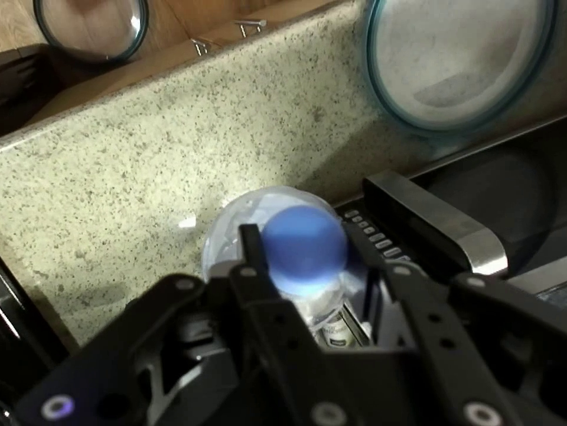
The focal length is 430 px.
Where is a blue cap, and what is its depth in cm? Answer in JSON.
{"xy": [304, 237], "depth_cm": 16.1}
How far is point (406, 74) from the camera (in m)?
0.549
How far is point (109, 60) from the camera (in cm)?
124.2
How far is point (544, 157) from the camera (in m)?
0.515
